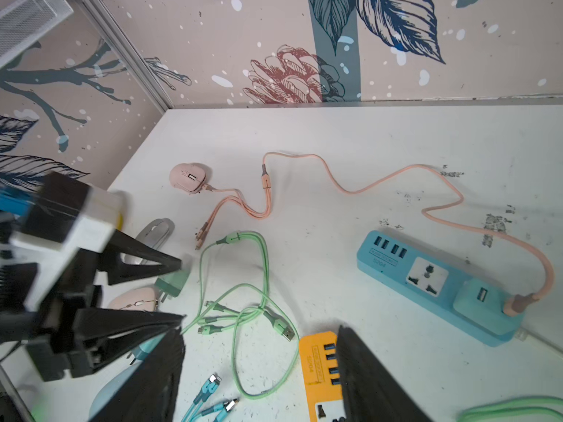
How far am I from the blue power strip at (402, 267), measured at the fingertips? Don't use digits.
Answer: Twenty-seven centimetres
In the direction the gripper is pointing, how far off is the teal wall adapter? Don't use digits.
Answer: Ten centimetres
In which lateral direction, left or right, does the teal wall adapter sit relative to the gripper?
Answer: Right
